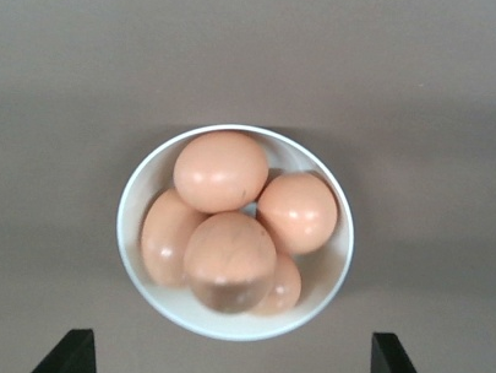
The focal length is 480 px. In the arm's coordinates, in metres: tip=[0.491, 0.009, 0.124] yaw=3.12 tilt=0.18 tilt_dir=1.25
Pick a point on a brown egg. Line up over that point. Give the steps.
Brown egg: at (232, 254)
Spot straight below the gripper: (249, 268)
Offset right in the image ~ -0.008 m
Offset up in the image ~ 0.006 m
Image right, in the arm's axes = (cos(yaw), sin(yaw)) = (cos(3.12), sin(3.12)) = (-1.000, 0.022)
Image up, in the arm's axes = (-sin(yaw), cos(yaw)) = (-0.022, -1.000)
Move = offset right * image right + offset up * image up = -0.008 * (-1.000, 0.022) + 0.006 * (-0.022, -1.000) = (0.008, -0.006) m
Target = tip + move = (0.491, 0.009) + (0.008, -0.006) = (0.499, 0.003) m
Length of the move = sqrt(0.008**2 + (-0.006)**2) = 0.010 m
Lined up to begin with (within 0.02 m)? 0.010 < 0.02, so yes
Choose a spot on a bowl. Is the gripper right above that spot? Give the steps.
Bowl: at (323, 266)
Spot straight below the gripper: (249, 268)
Offset right in the image ~ 0.037 m
Offset up in the image ~ -0.021 m
Image right, in the arm's axes = (cos(yaw), sin(yaw)) = (cos(3.12), sin(3.12)) = (-1.000, 0.022)
Image up, in the arm's axes = (-sin(yaw), cos(yaw)) = (-0.022, -1.000)
Move = offset right * image right + offset up * image up = 0.037 * (-1.000, 0.022) + (-0.021) * (-0.022, -1.000) = (-0.037, 0.022) m
Target = tip + move = (0.491, 0.009) + (-0.037, 0.022) = (0.454, 0.031) m
Length of the move = sqrt((-0.037)**2 + 0.022**2) = 0.043 m
Lined up (within 0.02 m)? 0.043 >= 0.02, so no
